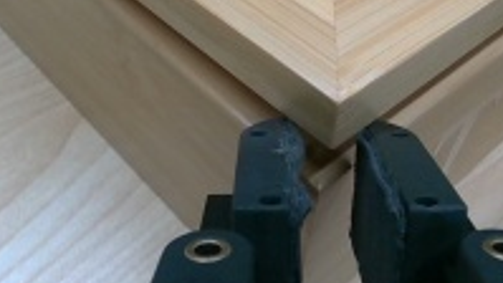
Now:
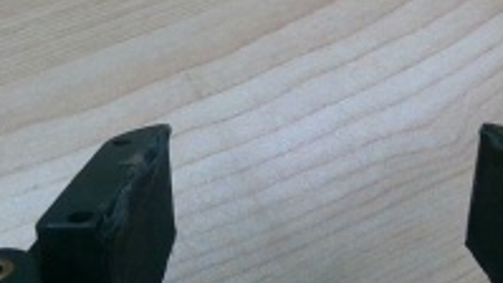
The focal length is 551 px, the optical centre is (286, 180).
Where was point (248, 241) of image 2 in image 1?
out of view
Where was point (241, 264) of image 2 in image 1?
out of view
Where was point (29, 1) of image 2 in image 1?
out of view
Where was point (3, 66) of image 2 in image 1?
out of view
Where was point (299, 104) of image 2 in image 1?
out of view
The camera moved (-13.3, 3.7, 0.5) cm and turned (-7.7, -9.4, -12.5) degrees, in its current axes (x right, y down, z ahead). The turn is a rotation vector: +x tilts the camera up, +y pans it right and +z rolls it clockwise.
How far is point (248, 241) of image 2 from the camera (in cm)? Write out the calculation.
Match in image 1: out of view, so can't triangulate
Depth by eye ≈ 13.9 cm
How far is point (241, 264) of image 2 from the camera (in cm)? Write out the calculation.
Match in image 1: out of view, so can't triangulate
Depth by eye ≈ 13.7 cm
